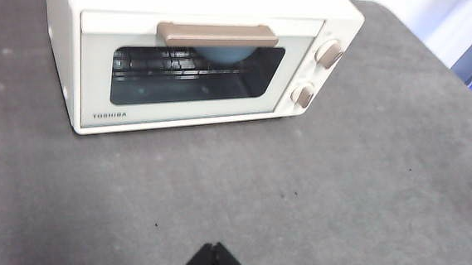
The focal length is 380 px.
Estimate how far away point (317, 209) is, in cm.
54.8
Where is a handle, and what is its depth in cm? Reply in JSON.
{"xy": [176, 34], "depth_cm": 37.1}
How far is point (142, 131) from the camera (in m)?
0.541
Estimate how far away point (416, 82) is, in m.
0.842
